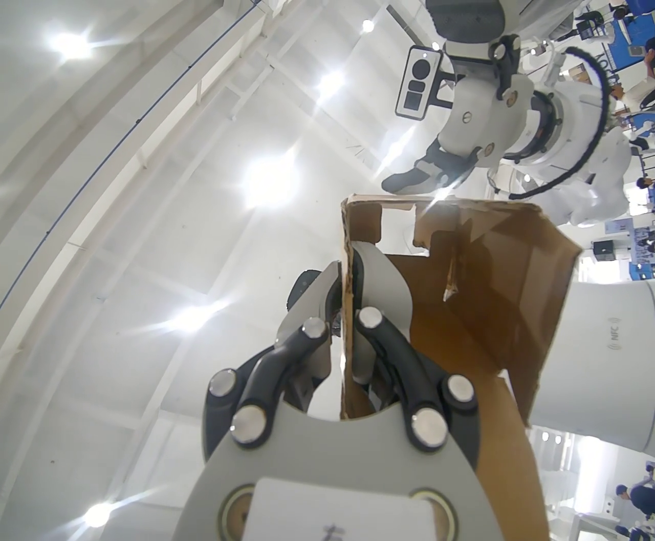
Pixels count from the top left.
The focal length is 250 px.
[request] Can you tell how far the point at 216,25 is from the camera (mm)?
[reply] 3406 mm
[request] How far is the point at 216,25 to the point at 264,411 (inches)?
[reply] 203.1 in
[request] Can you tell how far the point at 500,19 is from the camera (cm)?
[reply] 12.9 cm
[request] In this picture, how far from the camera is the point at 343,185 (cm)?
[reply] 411.4 cm
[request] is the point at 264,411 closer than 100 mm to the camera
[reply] Yep
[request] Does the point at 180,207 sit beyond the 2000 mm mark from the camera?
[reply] Yep
